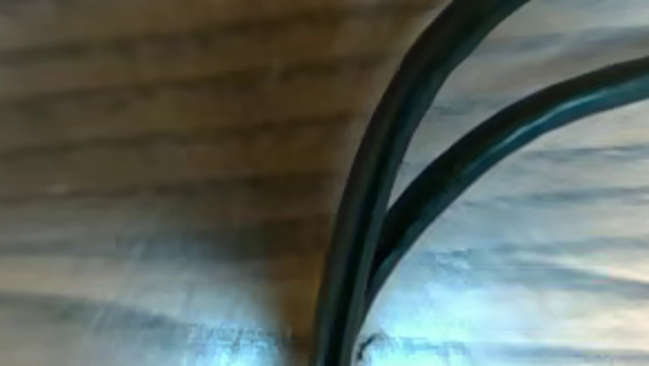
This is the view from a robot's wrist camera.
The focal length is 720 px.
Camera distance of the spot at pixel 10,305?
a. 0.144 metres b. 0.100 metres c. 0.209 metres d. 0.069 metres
b
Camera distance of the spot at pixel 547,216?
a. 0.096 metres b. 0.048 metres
a
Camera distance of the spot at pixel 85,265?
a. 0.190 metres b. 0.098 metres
b
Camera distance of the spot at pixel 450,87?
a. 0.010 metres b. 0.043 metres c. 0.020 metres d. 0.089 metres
d
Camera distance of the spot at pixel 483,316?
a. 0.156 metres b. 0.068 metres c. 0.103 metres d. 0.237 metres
c
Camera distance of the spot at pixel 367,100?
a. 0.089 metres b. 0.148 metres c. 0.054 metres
a
